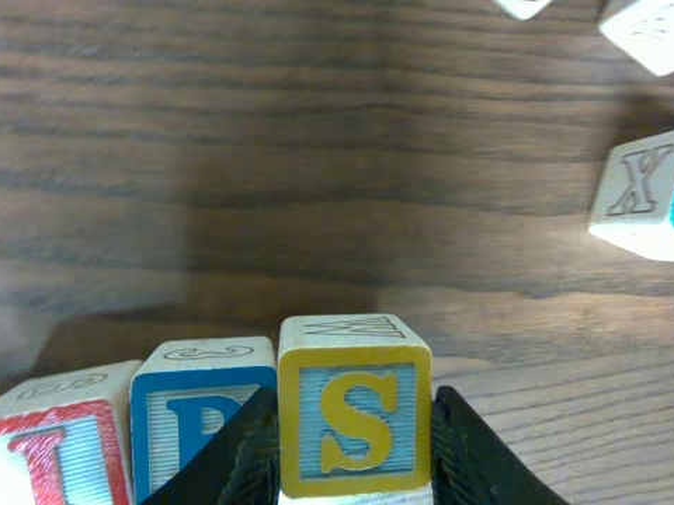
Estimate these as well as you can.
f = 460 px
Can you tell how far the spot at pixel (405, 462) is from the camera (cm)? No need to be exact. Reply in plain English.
From the lens, the spot at pixel (405, 462) is about 8cm away.

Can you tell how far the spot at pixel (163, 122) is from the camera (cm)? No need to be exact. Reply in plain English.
From the lens, the spot at pixel (163, 122) is about 12cm away.

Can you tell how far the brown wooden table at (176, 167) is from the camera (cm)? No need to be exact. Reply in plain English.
From the lens, the brown wooden table at (176, 167) is about 12cm away.

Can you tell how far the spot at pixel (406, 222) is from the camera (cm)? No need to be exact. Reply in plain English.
From the lens, the spot at pixel (406, 222) is about 13cm away.

